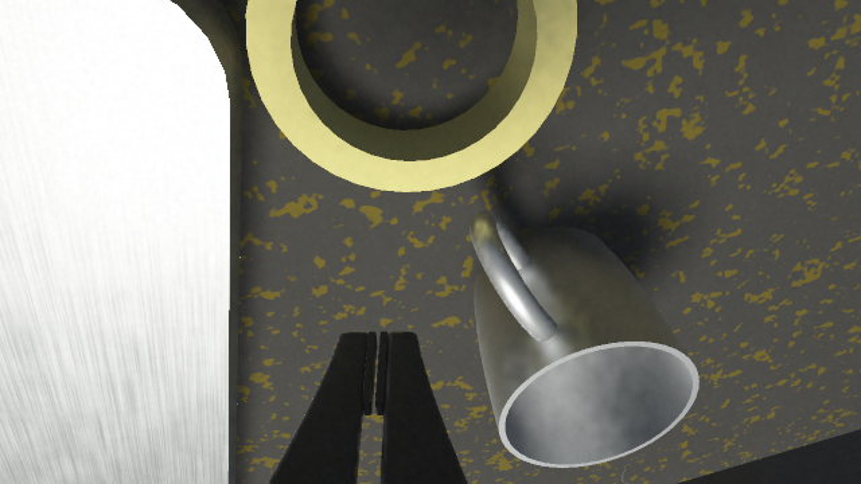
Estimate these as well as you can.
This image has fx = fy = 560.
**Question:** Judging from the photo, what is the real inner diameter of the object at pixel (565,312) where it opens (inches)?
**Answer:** 2.9 in.

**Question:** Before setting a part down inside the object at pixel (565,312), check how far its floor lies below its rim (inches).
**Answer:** 2.8 in.

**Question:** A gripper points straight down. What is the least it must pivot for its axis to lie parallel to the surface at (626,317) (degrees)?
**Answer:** 1°.

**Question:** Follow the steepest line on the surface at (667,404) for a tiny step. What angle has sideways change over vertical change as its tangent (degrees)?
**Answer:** 0°.

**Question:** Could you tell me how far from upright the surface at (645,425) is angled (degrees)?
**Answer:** 0°.

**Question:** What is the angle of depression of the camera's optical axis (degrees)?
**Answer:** 51°.

